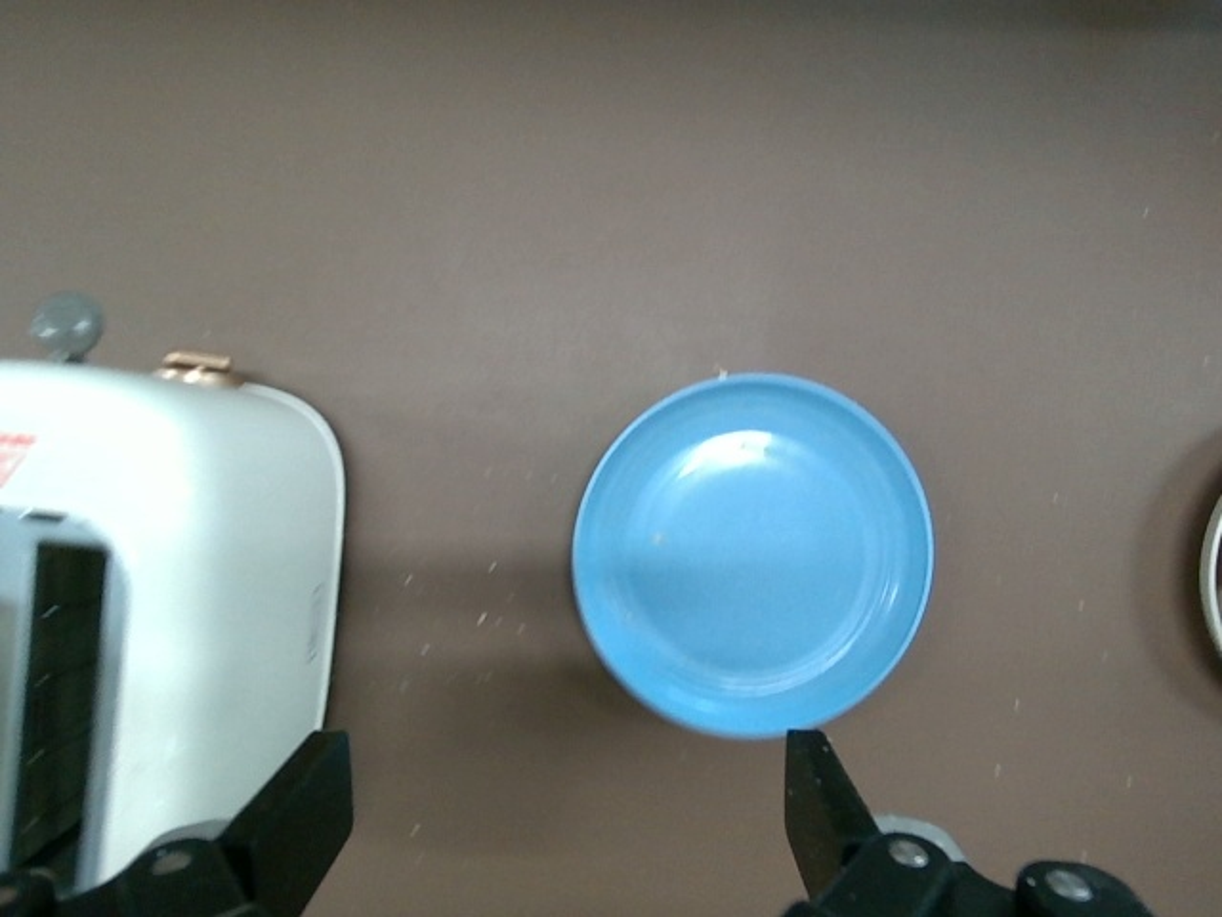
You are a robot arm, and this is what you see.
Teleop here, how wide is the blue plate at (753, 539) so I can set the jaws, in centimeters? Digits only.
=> 19.7
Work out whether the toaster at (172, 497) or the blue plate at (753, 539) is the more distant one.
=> blue plate
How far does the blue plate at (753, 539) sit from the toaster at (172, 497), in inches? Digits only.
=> 11.3
